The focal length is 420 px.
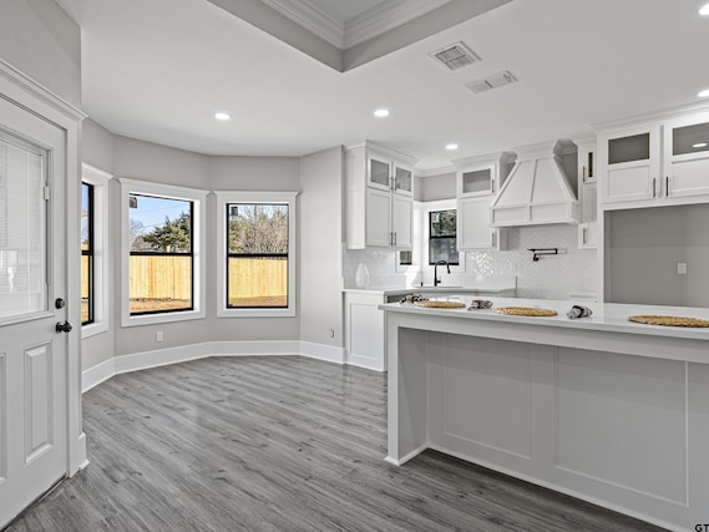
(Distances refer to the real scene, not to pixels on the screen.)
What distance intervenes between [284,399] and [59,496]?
1.89 meters

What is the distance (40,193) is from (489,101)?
3.59 metres

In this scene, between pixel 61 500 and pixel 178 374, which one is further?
pixel 178 374

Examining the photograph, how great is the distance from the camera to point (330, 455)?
2705 mm

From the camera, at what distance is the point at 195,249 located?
5.48m

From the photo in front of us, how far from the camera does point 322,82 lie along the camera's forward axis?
11.2 feet

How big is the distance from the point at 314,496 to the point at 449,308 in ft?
4.27

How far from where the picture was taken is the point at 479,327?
7.75 ft

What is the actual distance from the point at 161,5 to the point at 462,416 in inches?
121

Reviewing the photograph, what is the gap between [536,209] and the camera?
17.1ft

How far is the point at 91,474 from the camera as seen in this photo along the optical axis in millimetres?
2427

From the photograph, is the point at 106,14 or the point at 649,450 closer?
the point at 649,450

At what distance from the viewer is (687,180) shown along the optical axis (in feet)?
13.5

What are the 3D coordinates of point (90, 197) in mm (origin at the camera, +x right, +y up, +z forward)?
(-2892, 749, 4426)

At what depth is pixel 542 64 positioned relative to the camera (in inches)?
125

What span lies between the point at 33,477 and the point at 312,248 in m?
3.89

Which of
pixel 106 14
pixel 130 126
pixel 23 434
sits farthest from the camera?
pixel 130 126

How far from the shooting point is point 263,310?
5664 millimetres

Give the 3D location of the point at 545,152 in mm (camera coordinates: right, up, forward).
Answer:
(2376, 1418, 5299)

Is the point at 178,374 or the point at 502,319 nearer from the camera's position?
the point at 502,319

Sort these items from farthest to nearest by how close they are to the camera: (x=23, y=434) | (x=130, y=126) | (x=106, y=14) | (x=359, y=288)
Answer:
(x=359, y=288), (x=130, y=126), (x=106, y=14), (x=23, y=434)

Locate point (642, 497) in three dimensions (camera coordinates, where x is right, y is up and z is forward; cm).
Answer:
(139, -112, 207)

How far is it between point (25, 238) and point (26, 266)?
14cm
